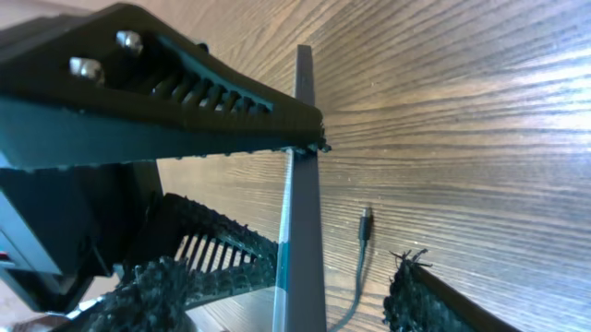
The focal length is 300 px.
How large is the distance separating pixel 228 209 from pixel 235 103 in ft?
1.41

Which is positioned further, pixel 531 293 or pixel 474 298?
pixel 474 298

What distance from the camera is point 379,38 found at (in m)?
0.24

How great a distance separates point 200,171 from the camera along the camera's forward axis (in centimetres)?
57.6

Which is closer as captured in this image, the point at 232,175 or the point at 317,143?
the point at 317,143

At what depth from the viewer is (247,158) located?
428mm

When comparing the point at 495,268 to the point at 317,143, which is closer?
the point at 317,143

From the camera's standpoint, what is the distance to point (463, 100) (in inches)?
7.84

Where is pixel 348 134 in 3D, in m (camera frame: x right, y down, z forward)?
(0.052, -0.028, 0.279)

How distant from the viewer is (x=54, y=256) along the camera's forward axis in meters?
0.09

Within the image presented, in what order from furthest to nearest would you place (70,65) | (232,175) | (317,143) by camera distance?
(232,175) → (317,143) → (70,65)

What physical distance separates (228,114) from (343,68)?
21.9 cm

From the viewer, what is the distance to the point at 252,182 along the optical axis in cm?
42.6

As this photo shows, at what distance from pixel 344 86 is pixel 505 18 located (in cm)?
12.8

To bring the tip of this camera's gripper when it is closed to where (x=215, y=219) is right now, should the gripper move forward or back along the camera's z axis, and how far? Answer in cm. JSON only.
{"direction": "forward", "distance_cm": 6.2}

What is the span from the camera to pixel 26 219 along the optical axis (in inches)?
3.20

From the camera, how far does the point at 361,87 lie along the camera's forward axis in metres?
0.26

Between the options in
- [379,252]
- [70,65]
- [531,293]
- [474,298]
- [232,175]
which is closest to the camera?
[70,65]

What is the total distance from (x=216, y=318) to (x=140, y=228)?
536 millimetres

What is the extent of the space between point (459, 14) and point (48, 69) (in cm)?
22.3

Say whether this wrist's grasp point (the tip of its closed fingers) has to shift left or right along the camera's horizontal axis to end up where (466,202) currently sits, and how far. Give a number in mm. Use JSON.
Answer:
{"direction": "right", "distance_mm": 119}

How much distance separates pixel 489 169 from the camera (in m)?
0.19

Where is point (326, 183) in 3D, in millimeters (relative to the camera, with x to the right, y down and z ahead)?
(34, 19, 308)

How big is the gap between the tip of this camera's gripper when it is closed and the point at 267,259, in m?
0.05

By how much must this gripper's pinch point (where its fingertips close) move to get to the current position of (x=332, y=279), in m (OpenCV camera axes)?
(0.043, 0.087, 0.222)

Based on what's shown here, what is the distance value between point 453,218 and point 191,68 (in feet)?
0.66

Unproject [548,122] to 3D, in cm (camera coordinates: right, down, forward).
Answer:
(14.3, -2.4, 16.6)
